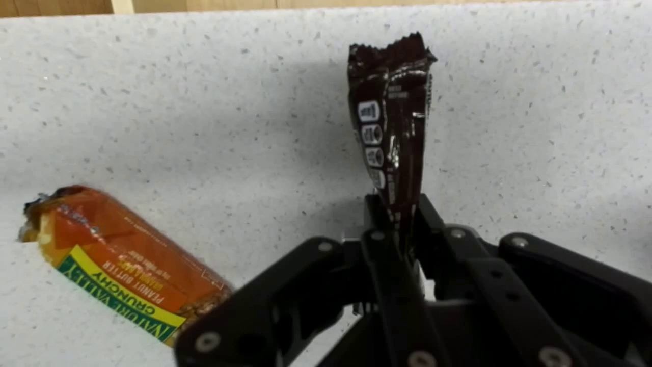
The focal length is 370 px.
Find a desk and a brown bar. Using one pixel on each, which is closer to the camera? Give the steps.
Desk: pixel (204, 102), depth ≈ 18.1 cm
Brown bar: pixel (390, 122), depth ≈ 13.5 cm
Comparison: 13.5 < 18.1
Answer: brown bar
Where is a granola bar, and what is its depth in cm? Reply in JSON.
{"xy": [131, 259], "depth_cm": 18.7}
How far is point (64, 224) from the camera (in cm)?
18.0
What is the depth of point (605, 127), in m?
0.183
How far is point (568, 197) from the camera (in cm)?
19.6
